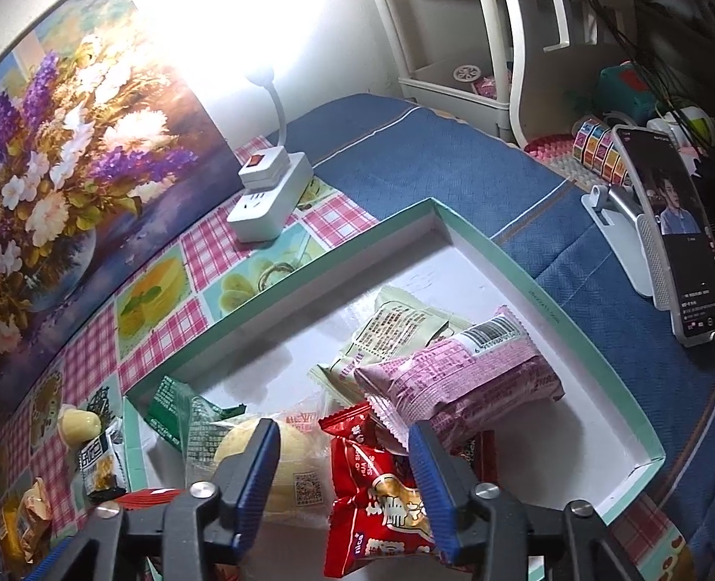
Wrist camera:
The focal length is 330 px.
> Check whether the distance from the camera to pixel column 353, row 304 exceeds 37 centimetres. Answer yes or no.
no
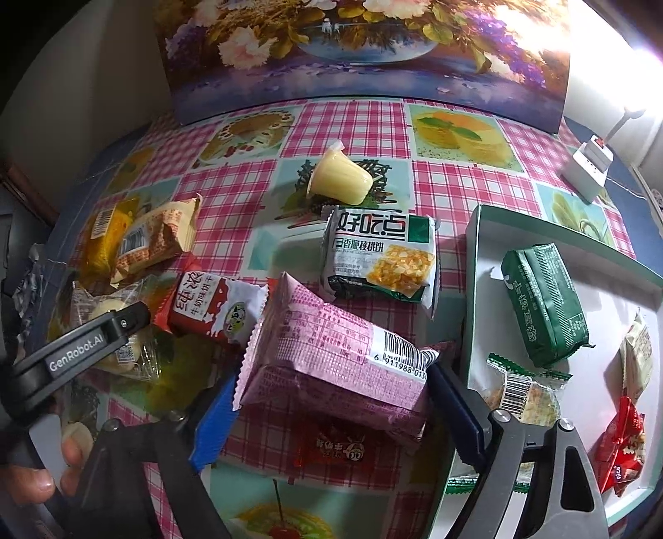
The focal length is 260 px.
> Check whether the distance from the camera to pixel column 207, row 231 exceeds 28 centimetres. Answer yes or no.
no
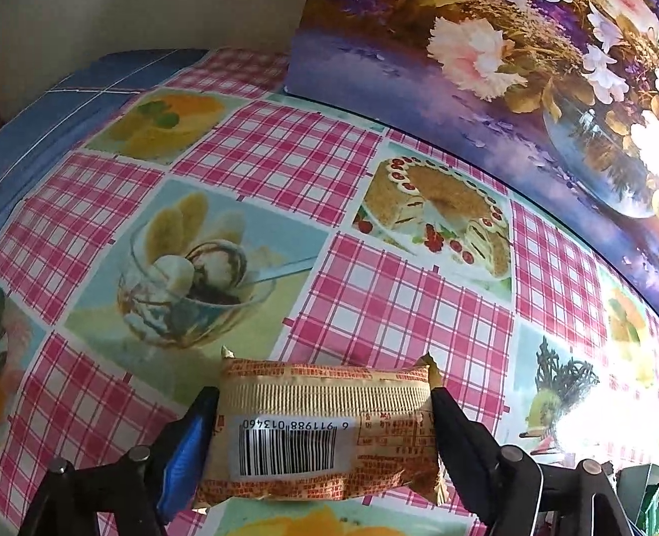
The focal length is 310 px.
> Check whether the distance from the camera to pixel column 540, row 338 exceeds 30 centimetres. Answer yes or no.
no
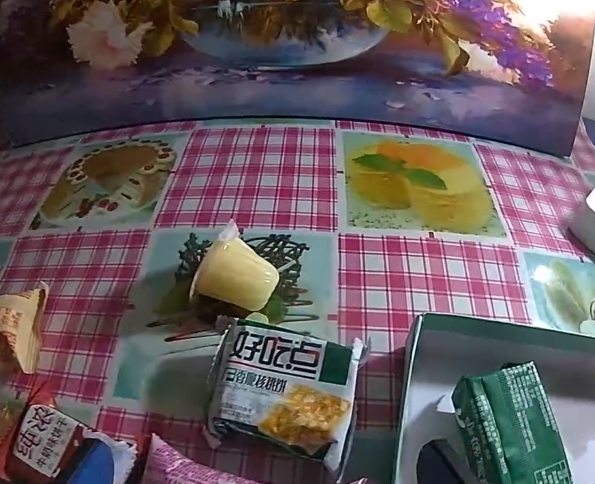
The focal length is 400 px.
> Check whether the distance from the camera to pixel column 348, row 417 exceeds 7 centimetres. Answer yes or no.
yes
